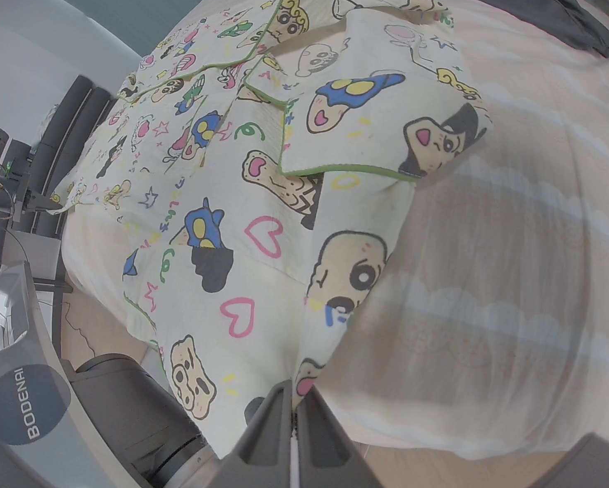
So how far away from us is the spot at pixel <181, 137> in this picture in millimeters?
179 mm
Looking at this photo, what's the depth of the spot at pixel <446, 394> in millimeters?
85 mm
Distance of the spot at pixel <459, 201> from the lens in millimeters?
106 mm
